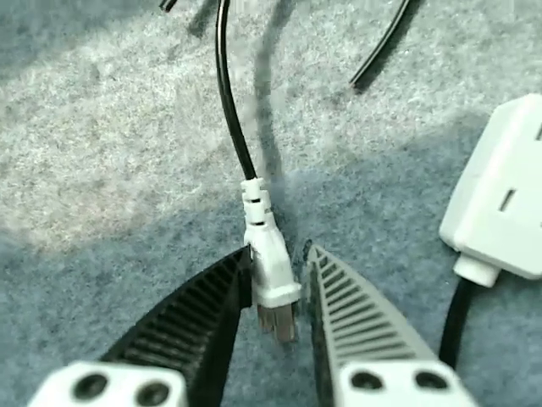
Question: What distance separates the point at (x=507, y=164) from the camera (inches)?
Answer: 4.3 in

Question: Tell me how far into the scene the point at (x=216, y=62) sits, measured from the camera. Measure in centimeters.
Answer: 12.4 cm

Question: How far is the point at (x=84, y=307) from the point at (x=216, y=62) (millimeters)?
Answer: 98 mm

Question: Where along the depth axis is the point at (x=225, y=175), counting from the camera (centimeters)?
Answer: 13.1 cm

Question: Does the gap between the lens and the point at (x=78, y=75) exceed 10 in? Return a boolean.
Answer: false

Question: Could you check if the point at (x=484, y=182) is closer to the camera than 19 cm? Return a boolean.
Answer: true

